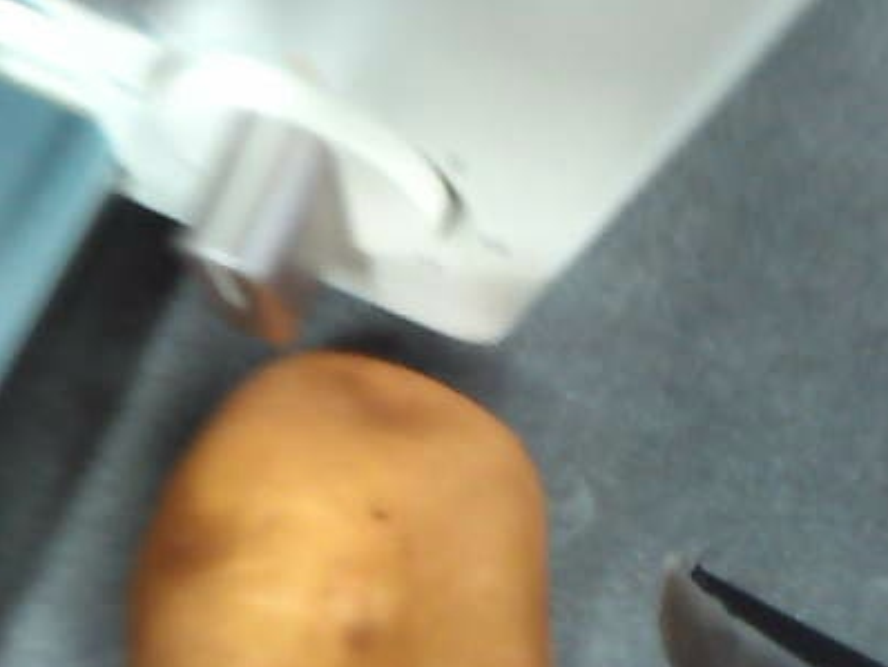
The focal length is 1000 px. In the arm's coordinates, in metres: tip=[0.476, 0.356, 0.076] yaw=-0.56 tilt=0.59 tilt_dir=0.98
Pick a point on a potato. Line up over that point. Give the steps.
Potato: pixel (340, 636)
Going straight down, the gripper lands at: (334, 580)
Offset right in the image ≈ 0.001 m
Offset up in the image ≈ -0.008 m
Image right, in the arm's axes = (cos(yaw), sin(yaw)) = (cos(-0.56), sin(-0.56)) = (0.847, -0.531)
Image up, in the arm's axes = (-sin(yaw), cos(yaw)) = (0.531, 0.847)
Move = offset right * image right + offset up * image up = 0.001 * (0.847, -0.531) + (-0.008) * (0.531, 0.847) = (-0.003, -0.007) m
Target = tip + move = (0.476, 0.356) + (-0.003, -0.007) = (0.473, 0.349) m
Length of the move = sqrt((-0.003)^2 + (-0.007)^2) = 0.008 m
Lined up before moving (within 0.02 m)? 0.008 < 0.02, so yes
